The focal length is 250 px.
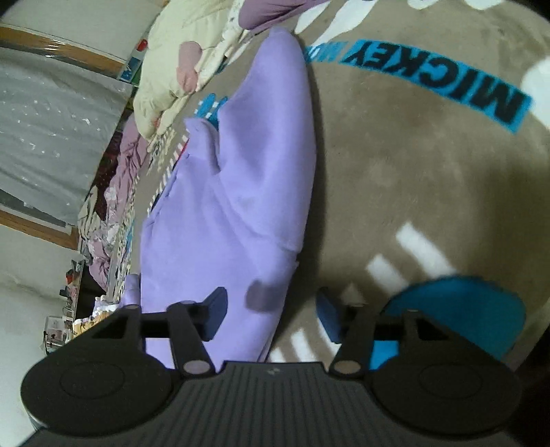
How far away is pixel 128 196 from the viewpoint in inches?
49.58

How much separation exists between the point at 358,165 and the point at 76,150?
1.873 metres

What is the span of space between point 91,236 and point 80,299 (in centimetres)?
76.6

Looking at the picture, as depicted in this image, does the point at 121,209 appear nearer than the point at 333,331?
No

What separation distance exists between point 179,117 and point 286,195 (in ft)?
2.314

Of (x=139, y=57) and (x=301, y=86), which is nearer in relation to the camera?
(x=301, y=86)

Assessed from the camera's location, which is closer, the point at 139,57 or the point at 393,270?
the point at 393,270

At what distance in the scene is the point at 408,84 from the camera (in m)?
0.134

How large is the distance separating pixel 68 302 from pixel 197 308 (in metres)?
2.609

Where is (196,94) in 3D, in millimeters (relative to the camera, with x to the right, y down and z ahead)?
(-206, -381, 616)

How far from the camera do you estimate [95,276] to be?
4.750 ft

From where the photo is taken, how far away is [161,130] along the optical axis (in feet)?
2.975

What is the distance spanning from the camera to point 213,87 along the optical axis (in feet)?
1.642

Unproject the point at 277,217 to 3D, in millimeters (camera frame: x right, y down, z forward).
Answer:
(4, -9, 162)

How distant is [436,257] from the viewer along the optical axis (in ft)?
0.342

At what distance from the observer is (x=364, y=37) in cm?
17.6

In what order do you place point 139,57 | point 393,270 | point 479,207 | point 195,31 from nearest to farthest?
point 479,207 < point 393,270 < point 195,31 < point 139,57

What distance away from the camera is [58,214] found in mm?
1471

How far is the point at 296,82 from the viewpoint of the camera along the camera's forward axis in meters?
0.207

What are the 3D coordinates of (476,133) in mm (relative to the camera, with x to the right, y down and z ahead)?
(109, -52, 95)

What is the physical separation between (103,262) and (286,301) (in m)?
1.638

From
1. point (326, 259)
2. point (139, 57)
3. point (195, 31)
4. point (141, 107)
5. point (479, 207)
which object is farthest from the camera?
point (139, 57)

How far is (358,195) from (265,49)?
0.764 ft
